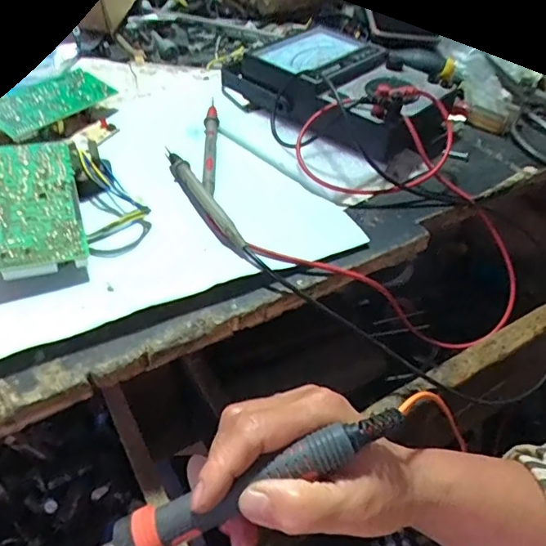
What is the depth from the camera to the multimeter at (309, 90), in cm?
43.9
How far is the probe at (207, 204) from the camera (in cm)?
36.3
